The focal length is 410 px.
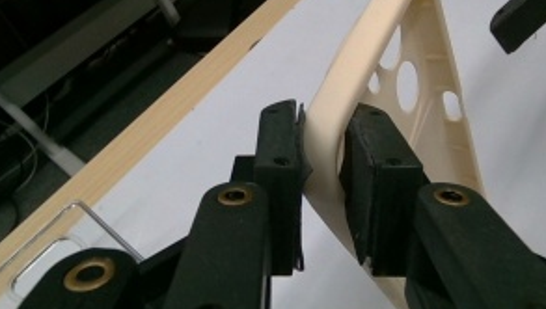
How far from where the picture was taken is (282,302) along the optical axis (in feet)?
0.923

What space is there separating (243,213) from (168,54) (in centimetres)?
201.2

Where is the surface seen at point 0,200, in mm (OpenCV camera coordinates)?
(-1048, 175, 1619)

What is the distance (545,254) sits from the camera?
0.794 ft

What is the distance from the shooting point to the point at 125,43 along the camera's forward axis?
7.204ft

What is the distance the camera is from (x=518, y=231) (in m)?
0.256

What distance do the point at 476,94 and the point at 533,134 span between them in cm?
6.3

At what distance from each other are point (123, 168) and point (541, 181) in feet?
1.311

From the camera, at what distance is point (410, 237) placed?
81 mm

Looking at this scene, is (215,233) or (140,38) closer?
(215,233)

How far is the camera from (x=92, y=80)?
2042 mm

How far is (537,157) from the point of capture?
0.932 feet

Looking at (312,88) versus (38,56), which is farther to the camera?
(38,56)

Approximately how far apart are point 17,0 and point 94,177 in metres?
1.512

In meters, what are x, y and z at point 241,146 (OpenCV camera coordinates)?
(-0.031, -0.009, 0.400)

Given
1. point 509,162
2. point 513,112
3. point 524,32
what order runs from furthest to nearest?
point 513,112 > point 509,162 > point 524,32

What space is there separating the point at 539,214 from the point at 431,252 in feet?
0.791

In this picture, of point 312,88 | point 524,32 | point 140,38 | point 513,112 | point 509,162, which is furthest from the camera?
point 140,38

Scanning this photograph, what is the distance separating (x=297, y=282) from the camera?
0.288 meters

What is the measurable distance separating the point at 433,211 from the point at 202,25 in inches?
42.98

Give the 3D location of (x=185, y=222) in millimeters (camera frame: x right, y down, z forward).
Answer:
(-76, 59, 359)

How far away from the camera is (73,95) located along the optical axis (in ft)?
6.569
